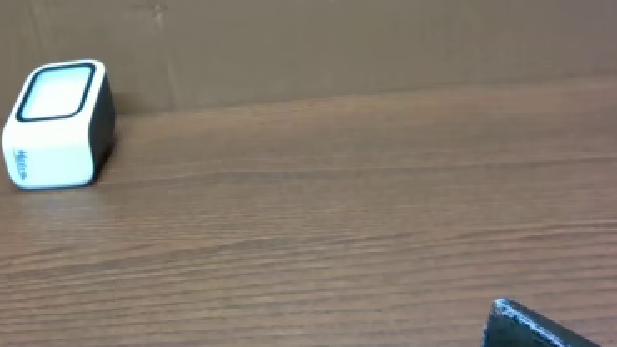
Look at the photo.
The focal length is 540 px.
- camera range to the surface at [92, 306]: 14.2 inches
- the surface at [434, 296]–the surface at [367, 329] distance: 2.0 inches
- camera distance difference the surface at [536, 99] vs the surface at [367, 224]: 6.4 inches
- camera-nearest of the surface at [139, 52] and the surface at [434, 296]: the surface at [434, 296]
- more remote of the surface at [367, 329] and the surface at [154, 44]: the surface at [154, 44]
